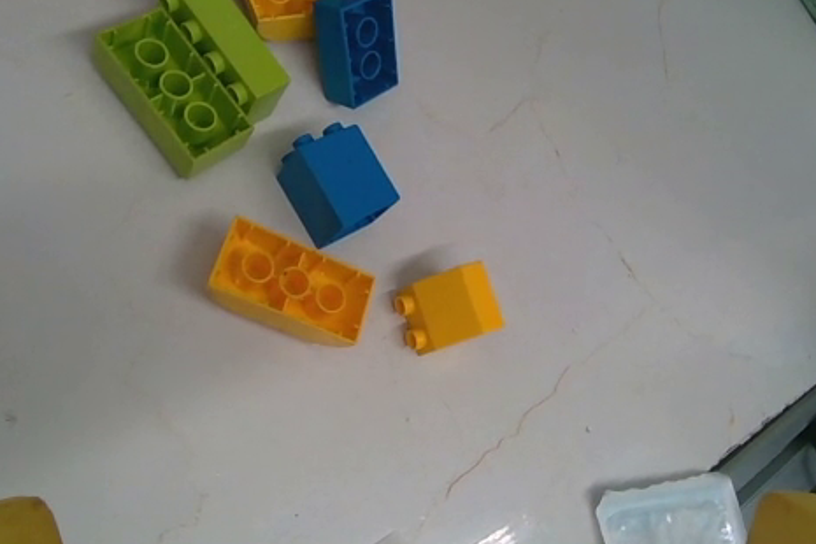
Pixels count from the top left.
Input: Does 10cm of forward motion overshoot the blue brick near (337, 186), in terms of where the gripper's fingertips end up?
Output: nope
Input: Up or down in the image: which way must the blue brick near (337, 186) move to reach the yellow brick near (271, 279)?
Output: down
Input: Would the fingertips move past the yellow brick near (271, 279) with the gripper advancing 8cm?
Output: nope
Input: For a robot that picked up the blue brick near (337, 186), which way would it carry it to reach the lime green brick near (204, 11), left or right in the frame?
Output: left
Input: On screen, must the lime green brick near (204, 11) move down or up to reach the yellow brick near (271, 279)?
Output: down
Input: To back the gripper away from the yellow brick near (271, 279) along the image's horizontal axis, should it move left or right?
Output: right
